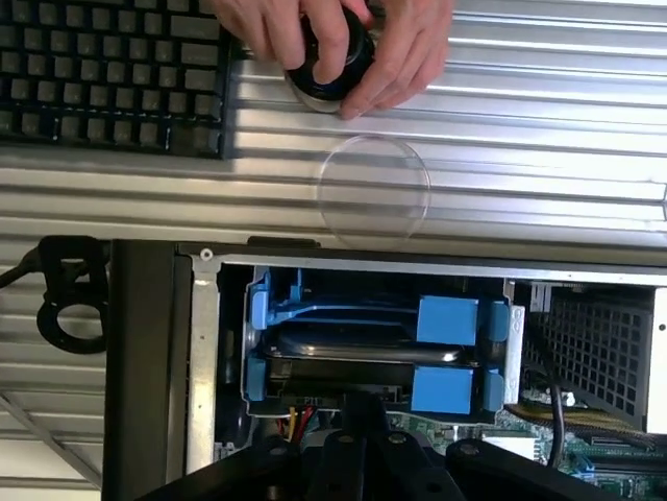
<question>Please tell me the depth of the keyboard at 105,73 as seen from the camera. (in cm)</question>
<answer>Roughly 30.1 cm</answer>
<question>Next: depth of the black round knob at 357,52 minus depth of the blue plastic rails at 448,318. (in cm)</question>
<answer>Roughly 10.6 cm</answer>
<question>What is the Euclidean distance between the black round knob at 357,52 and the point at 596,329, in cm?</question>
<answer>Roughly 22.9 cm</answer>
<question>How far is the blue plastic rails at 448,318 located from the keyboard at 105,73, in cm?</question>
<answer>Roughly 29.9 cm</answer>
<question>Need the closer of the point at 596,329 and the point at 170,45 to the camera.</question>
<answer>The point at 596,329</answer>
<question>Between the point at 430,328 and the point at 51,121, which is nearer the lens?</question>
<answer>The point at 430,328</answer>
